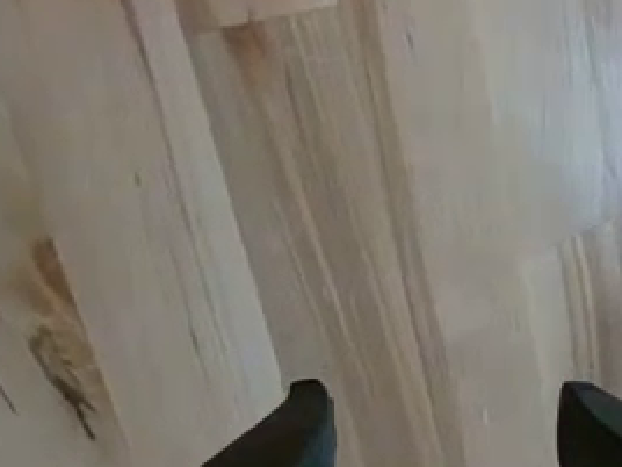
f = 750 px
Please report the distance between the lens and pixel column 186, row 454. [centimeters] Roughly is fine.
20
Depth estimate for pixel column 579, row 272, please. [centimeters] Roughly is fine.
25
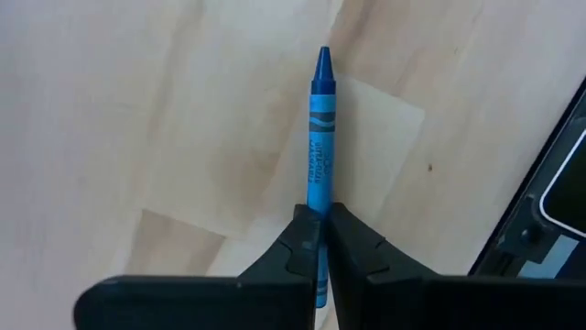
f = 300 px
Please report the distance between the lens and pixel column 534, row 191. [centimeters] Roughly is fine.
11
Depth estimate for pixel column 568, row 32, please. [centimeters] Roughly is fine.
10
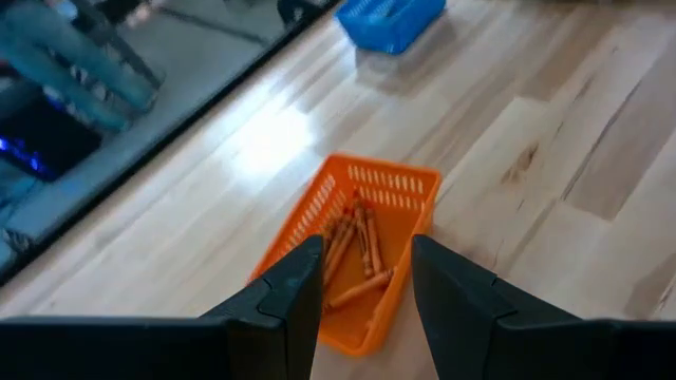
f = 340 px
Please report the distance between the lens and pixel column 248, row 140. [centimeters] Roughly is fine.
48
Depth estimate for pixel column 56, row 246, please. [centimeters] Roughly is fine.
49
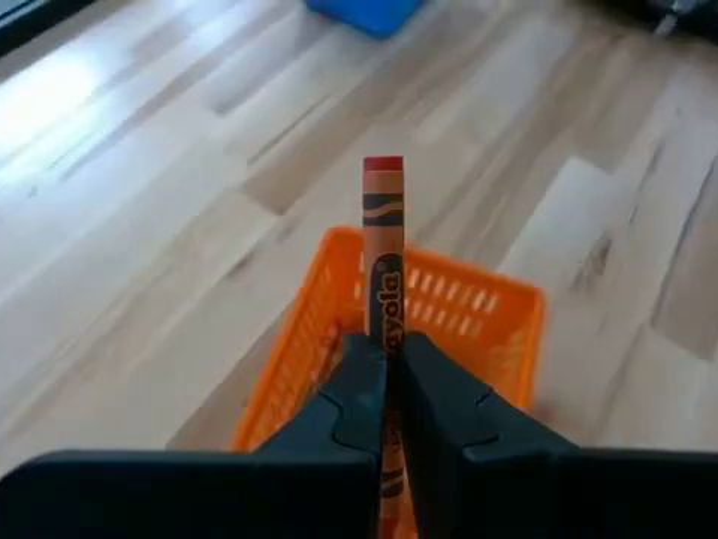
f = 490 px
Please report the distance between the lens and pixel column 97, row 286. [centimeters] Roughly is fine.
29
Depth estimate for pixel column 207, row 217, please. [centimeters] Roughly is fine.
31
